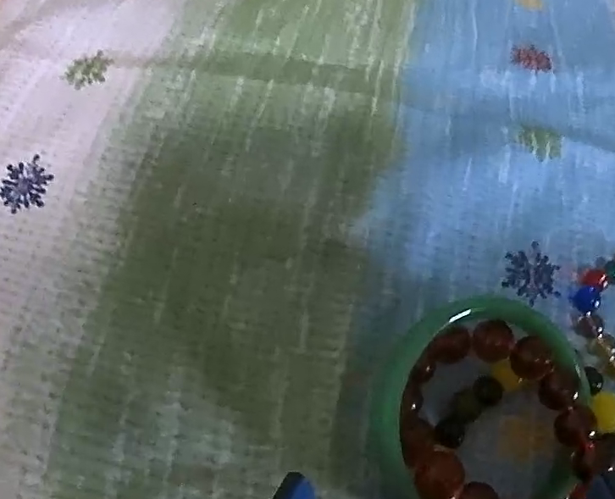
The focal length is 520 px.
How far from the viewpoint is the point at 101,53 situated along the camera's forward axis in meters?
0.204

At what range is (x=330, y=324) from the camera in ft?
0.517

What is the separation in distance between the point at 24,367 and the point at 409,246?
0.427 ft

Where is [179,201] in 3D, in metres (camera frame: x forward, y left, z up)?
(0.174, 0.044, 0.017)

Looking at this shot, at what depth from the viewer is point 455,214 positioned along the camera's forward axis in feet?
0.581

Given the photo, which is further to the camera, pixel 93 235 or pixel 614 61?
pixel 614 61

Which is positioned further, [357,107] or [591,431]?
[357,107]

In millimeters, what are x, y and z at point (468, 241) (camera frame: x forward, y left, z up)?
(173, -54, 3)

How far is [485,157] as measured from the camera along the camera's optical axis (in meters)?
0.189

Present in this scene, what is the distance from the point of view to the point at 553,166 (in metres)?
0.189

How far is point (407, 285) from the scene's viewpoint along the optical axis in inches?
6.50

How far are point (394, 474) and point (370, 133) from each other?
12.1 centimetres

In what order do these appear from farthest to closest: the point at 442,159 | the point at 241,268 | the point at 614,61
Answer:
1. the point at 614,61
2. the point at 442,159
3. the point at 241,268

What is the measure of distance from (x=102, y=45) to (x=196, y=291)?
12.8 centimetres

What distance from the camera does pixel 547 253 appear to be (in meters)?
0.173

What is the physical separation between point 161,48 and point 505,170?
15.0 centimetres

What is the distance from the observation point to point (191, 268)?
16.3cm

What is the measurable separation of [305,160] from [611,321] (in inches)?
4.86

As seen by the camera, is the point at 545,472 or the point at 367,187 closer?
the point at 545,472

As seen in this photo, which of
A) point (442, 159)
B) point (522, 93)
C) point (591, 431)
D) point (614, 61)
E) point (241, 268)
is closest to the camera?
point (591, 431)

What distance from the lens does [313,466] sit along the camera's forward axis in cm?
13.7

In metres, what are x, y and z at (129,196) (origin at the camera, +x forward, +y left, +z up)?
(0.173, 0.062, 0.020)

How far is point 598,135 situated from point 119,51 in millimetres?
210
